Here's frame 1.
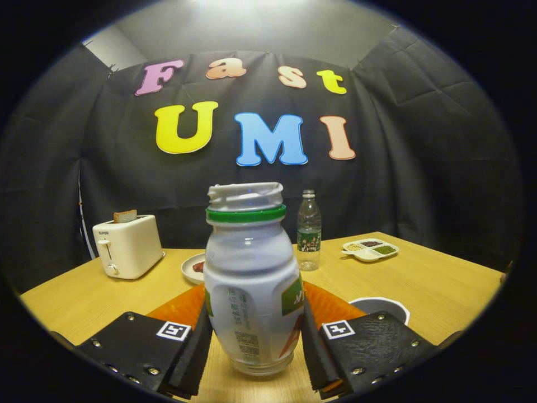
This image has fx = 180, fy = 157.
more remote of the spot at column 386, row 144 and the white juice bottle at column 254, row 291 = The spot at column 386, row 144
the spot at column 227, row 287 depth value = 0.07 m
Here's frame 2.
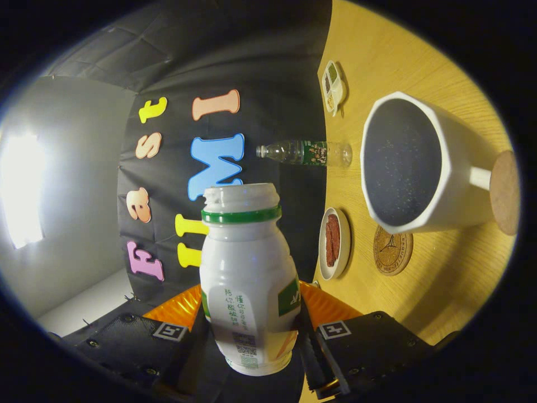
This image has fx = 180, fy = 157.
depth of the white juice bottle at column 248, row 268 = 0.07 m
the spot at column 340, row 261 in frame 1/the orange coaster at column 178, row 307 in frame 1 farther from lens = The spot at column 340, row 261 in frame 1
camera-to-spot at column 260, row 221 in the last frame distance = 0.08 m
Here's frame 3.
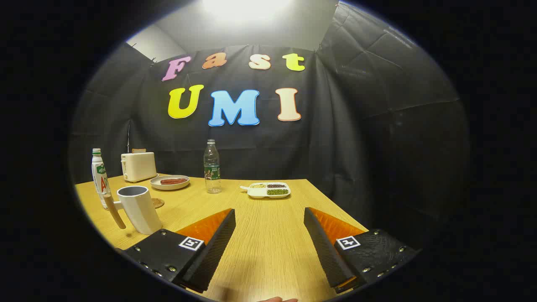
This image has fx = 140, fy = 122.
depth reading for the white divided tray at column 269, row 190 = 0.48 m
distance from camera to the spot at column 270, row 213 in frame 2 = 0.08 m
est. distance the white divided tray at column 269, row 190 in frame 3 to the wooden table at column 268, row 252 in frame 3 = 0.31 m
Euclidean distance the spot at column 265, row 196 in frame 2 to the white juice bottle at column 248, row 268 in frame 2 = 0.04 m
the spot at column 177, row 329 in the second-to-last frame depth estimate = 0.05 m
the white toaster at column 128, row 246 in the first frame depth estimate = 0.32 m
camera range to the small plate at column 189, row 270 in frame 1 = 0.40 m
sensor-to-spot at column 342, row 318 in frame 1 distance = 0.07 m
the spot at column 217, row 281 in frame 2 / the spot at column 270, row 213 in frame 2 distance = 0.04 m
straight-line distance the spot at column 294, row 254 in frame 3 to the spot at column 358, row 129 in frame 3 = 0.88 m
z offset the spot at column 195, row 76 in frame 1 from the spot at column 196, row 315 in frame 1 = 0.60 m
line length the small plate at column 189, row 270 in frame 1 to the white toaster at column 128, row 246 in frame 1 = 0.17 m
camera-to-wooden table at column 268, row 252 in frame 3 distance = 0.18 m
